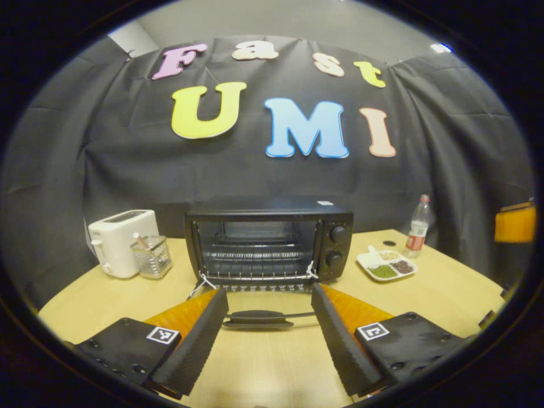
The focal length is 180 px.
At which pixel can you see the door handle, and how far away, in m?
(256, 318), 0.241 m

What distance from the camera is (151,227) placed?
0.498 meters

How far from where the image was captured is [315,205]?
445 mm

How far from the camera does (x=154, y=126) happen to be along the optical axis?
2.026 ft

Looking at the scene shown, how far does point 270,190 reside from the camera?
2.430ft

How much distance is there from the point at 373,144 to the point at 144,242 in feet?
3.332

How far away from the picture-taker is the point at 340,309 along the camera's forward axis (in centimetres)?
9.5

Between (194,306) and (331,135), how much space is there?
843 mm

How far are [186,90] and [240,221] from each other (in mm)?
771

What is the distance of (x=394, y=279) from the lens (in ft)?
1.175

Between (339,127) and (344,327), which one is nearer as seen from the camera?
(344,327)

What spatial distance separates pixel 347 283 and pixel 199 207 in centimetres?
42.5

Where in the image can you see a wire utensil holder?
(153, 256)

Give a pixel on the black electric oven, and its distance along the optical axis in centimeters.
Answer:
(268, 238), 57.9 centimeters

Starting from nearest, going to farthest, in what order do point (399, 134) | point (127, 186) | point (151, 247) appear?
point (151, 247) → point (127, 186) → point (399, 134)

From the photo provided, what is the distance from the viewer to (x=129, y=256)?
356 millimetres

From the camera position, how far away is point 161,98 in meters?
0.604

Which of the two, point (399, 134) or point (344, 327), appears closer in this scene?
point (344, 327)

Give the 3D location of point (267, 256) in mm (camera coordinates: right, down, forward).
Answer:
(-11, 167, 485)

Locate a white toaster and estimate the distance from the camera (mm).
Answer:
(122, 250), 338 mm

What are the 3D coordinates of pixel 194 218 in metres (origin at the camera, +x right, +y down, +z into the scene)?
(-0.161, 0.033, 0.349)
